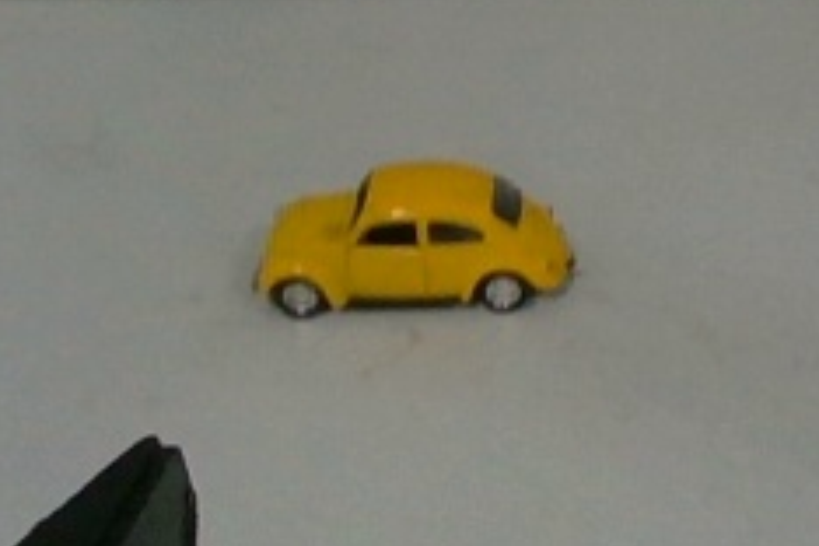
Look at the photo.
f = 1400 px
Question: I'm about to grab the yellow toy car. How wide is it?
Answer: About 1.9 in, judging by the image.

Question: What's the biggest dimension of the yellow toy car?
Answer: around 4.2 in

Question: So how far away from us is the yellow toy car in this picture?
Answer: Around 19.0 in.

